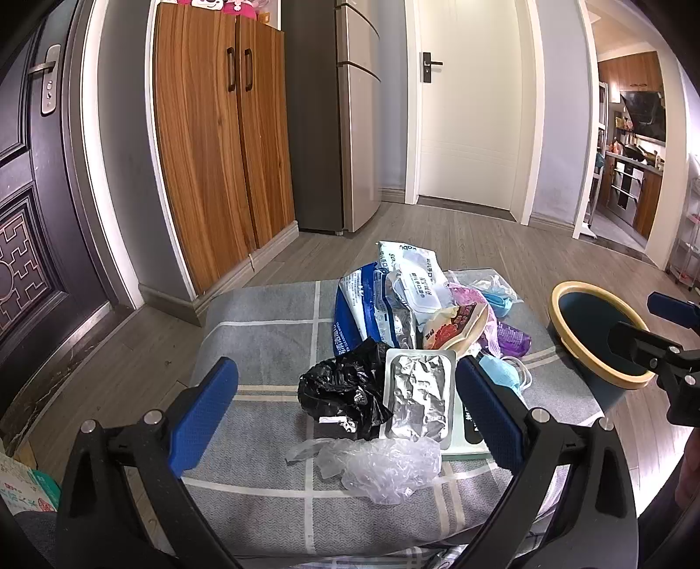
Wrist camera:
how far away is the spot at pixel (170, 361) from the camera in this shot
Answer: about 23.4 inches
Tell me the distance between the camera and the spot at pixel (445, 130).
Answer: about 57.6 inches
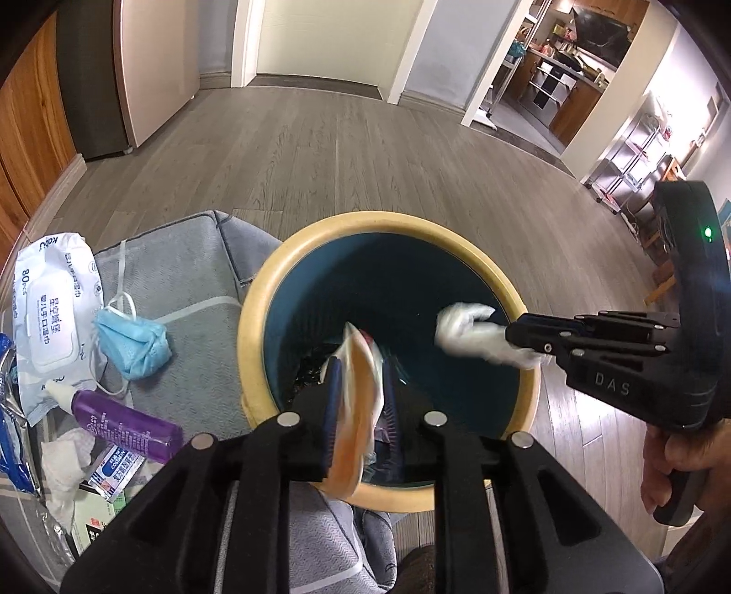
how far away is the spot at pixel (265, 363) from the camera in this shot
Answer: about 7.0 inches
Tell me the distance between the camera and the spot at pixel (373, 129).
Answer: about 35.8 inches
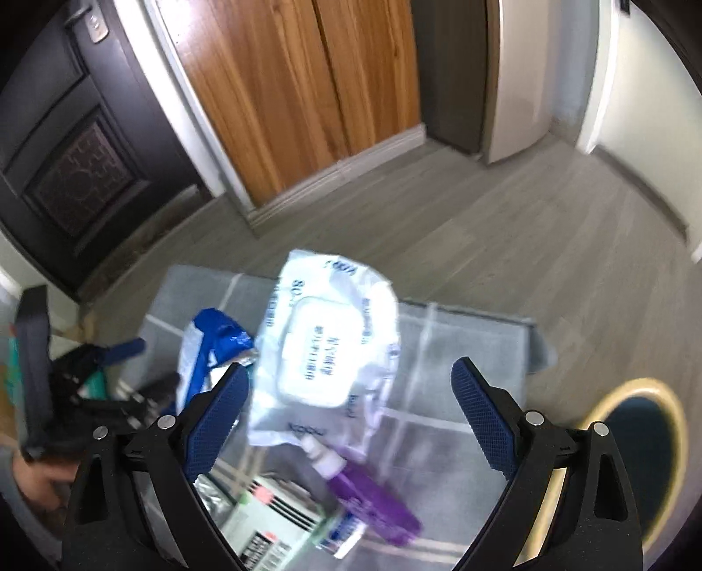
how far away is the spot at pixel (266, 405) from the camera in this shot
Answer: about 8.8 inches
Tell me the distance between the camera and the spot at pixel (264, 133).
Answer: about 19.9 inches
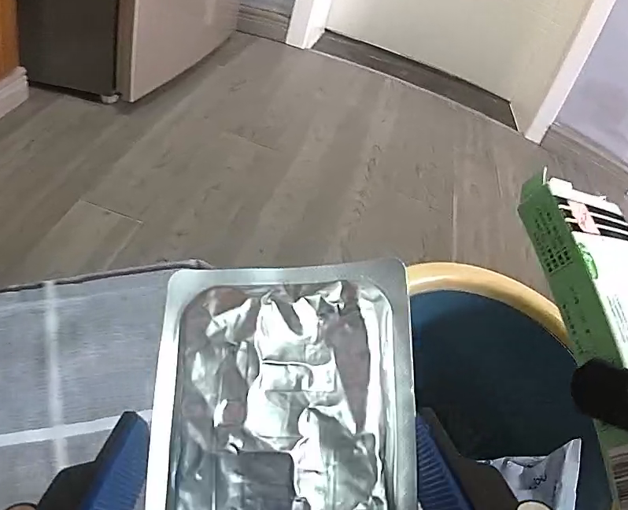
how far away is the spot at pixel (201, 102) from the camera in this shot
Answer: about 38.6 inches
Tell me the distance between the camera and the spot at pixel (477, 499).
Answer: about 3.1 inches
